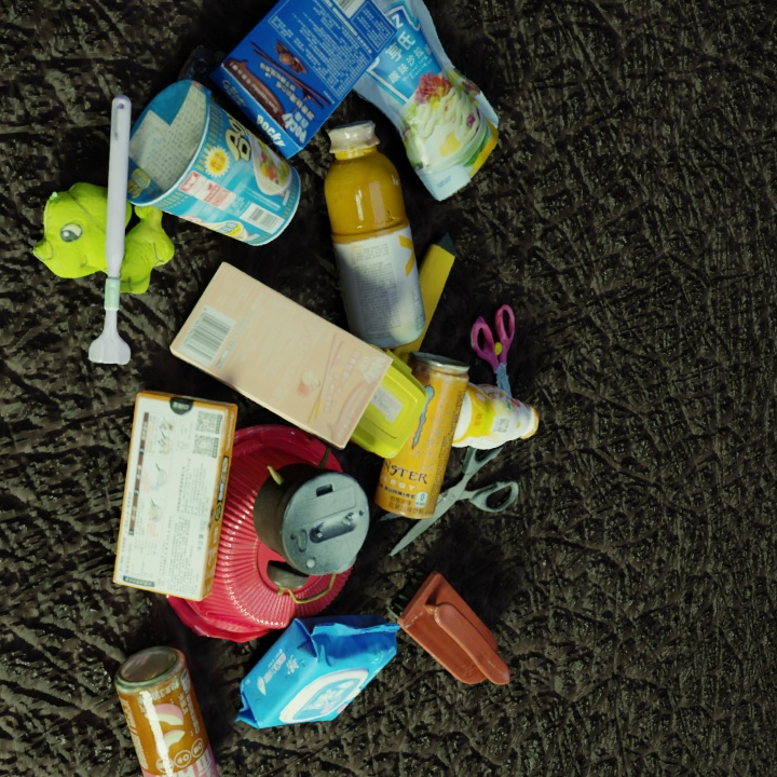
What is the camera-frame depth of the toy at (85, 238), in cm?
72.3
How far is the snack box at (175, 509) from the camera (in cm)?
76.7
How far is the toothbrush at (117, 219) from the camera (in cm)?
70.1
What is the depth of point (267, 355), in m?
0.770
